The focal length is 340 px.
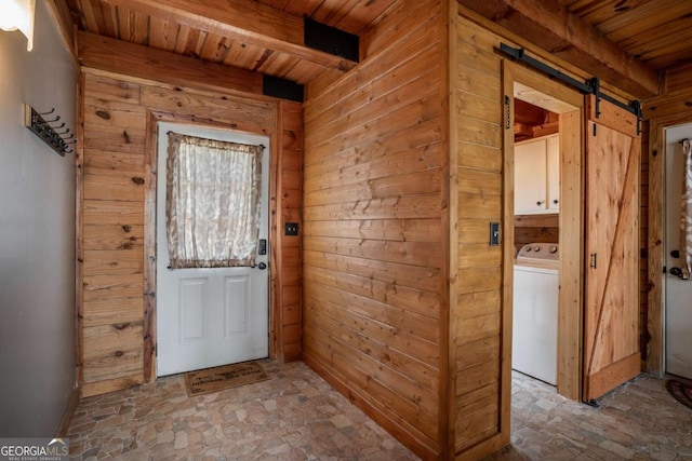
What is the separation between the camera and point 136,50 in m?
2.61

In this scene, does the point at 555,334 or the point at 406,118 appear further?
the point at 555,334

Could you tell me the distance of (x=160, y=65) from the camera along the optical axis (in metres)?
2.69

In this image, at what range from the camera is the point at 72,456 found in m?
1.86

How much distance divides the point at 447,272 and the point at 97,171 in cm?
264

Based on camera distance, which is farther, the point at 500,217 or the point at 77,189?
the point at 77,189

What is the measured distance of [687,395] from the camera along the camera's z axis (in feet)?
8.40

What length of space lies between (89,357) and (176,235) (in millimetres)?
1088

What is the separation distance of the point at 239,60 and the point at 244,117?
1.60ft

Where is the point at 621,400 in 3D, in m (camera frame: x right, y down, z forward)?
(2.05, 1.27, 2.53)

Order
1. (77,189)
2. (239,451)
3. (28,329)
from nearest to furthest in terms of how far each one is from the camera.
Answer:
(28,329), (239,451), (77,189)

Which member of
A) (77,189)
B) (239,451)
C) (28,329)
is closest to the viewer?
(28,329)

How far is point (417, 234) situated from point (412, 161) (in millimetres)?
427

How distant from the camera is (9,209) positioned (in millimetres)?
1318

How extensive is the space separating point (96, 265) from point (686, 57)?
191 inches

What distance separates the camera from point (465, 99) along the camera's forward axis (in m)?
1.81

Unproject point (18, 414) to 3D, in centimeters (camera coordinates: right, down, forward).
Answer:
(-136, 76, 141)

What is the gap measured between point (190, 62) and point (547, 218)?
3851mm

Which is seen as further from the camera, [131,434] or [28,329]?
[131,434]

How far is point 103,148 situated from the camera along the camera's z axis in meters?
2.61

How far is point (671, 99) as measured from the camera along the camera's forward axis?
2859 millimetres

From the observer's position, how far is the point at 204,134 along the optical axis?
9.89ft

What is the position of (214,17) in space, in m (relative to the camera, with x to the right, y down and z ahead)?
(-0.76, -1.23, 1.96)
